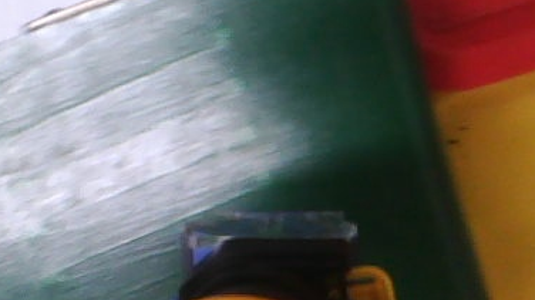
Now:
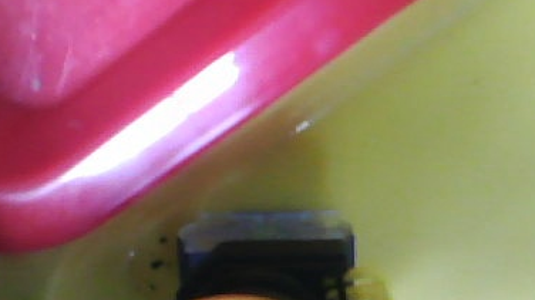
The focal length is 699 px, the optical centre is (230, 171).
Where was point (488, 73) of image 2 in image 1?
out of view
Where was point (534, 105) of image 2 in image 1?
out of view
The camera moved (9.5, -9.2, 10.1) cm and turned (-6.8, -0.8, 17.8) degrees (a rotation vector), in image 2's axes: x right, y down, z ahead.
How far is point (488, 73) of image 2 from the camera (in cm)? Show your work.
Match in image 1: out of view, so can't triangulate
Depth by eye ~ 15.0 cm
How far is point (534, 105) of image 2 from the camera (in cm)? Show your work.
Match in image 1: out of view, so can't triangulate
Depth by eye ~ 15.1 cm
